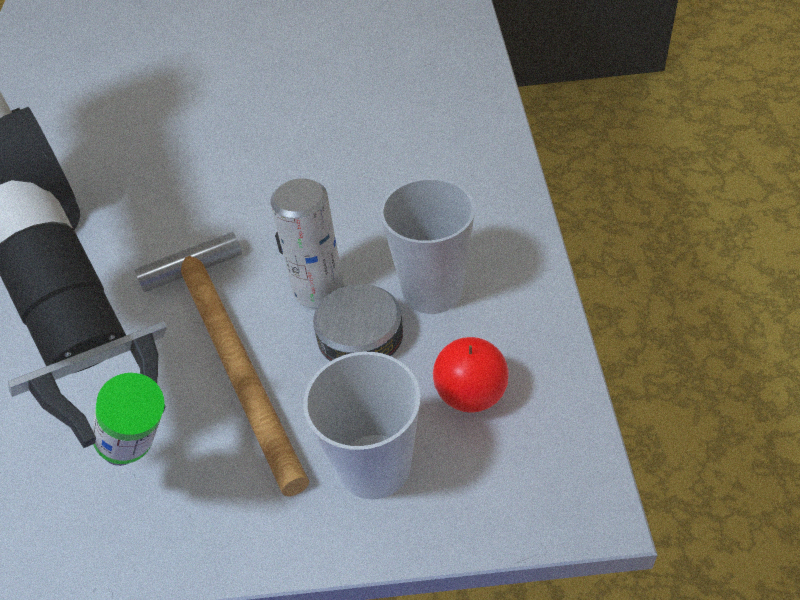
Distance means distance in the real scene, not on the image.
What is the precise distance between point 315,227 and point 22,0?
853 mm

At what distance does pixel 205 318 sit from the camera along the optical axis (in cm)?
83.1

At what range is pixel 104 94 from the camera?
1134mm

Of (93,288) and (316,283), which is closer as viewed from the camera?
(93,288)

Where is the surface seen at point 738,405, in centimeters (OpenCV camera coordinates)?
(66.2, 20.6, 164.0)

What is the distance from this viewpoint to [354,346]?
2.549 ft

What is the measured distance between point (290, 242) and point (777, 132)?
1.790 meters

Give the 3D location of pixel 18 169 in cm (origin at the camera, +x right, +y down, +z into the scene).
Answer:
(-29.9, -10.2, 65.8)

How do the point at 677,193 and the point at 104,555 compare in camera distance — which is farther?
the point at 677,193

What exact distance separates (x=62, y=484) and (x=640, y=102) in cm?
194.4

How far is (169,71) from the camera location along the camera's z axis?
1.159 m

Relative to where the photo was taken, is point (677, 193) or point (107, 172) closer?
point (107, 172)

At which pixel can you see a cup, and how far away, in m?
(431, 260), 0.768 m

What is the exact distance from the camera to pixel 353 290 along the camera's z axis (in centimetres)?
82.2

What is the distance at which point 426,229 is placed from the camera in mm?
841

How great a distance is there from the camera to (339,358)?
2.234 ft

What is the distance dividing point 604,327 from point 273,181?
1008 millimetres

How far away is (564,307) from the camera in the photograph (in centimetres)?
83.5
